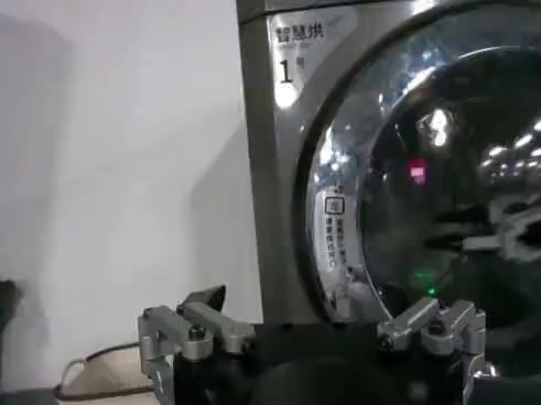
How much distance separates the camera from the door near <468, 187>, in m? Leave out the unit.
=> 0.514
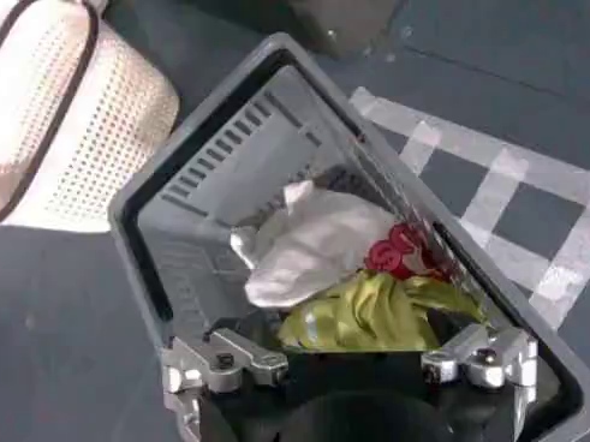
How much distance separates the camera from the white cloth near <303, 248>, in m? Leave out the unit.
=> 0.472
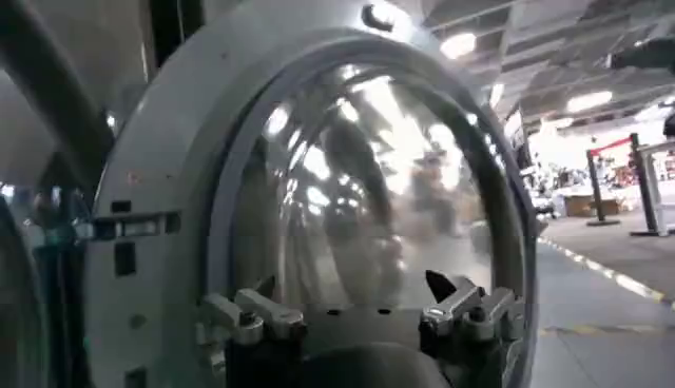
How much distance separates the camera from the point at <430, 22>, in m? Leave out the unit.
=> 5.707
